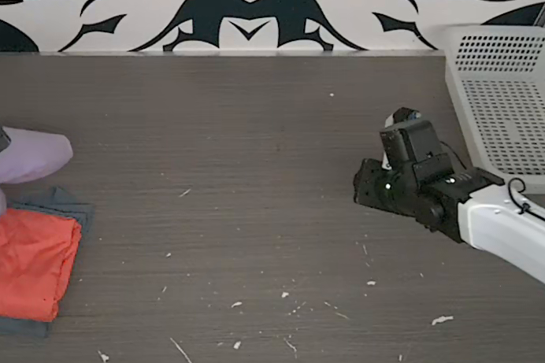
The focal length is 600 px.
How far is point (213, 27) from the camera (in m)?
1.230
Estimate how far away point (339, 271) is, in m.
0.932
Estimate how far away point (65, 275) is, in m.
0.886
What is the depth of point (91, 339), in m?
0.873
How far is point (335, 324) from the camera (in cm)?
89.0
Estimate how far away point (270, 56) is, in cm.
125.9
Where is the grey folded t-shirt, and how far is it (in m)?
(69, 203), 1.006 m
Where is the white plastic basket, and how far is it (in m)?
(535, 112), 1.139 m
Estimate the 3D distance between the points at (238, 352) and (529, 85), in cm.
78.5
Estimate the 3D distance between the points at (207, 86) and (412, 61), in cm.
43.2
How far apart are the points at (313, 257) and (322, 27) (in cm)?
50.4
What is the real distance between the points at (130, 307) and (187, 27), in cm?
58.4
